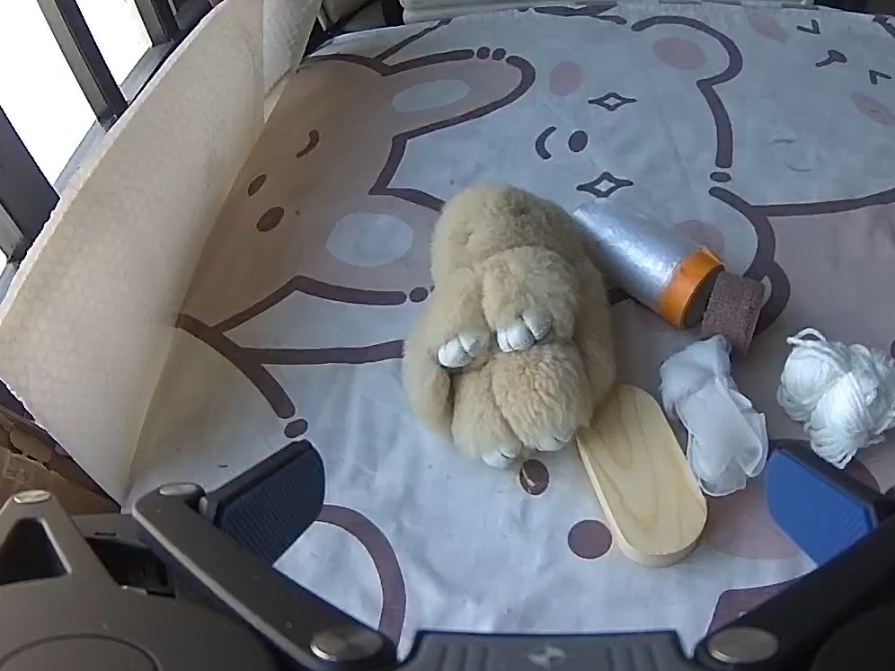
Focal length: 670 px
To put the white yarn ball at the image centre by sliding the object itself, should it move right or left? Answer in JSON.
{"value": "left"}
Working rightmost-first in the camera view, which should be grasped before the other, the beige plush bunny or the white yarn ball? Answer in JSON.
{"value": "the white yarn ball"}
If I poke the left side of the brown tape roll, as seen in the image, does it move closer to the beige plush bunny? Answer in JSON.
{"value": "no"}
